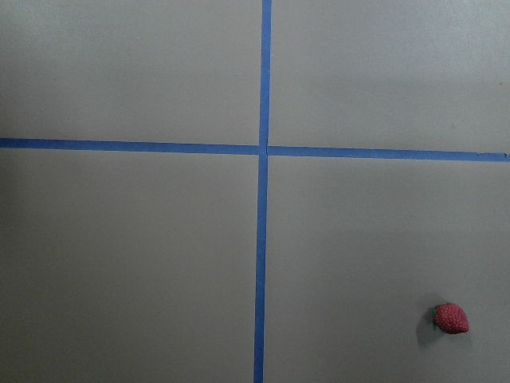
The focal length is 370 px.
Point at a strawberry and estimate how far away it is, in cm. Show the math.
Position in the image: (450, 318)
Endpoints: (451, 303), (451, 333)
Span in pixels = 333 − 303 = 30 px
Real span ≈ 3.0 cm
Depth = focal length × real span / span in pixels = 370 × 3.0 / 30 = 37.0 cm
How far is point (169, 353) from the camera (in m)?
0.386
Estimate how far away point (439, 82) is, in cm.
39.9
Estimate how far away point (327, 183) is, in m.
0.394
